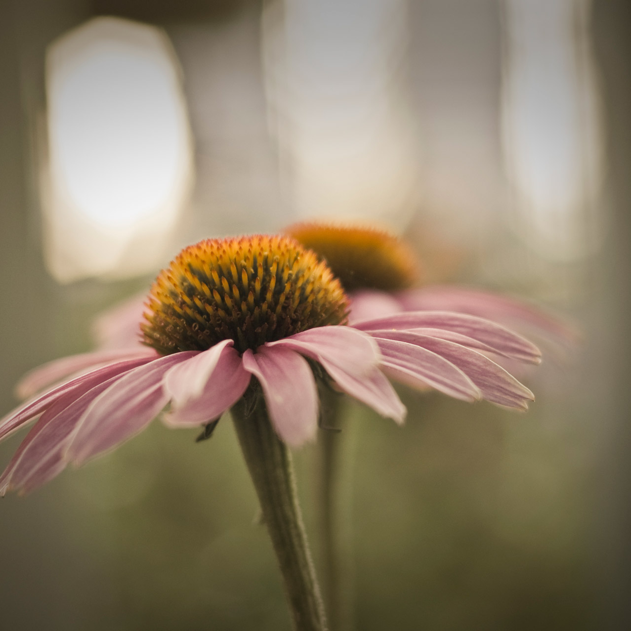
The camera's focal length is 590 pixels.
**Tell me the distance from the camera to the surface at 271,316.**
around 9.6 cm

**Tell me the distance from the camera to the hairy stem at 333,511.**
around 13.2 cm

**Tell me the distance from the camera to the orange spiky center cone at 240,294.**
around 10.0 cm

